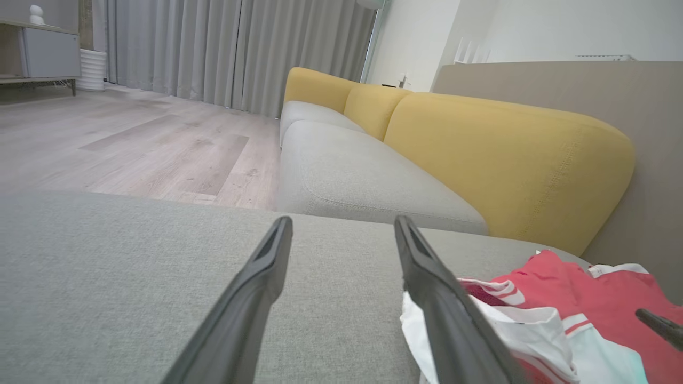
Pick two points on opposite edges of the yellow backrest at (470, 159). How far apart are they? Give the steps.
Physical span: about 110.3 cm
Edges: (384, 139), (621, 195)
Span in pixels = sqrt((621 - 384)^2 + (195 - 139)^2) = 244 px
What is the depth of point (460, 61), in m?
1.718
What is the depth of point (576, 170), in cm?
63.6
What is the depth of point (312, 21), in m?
3.053
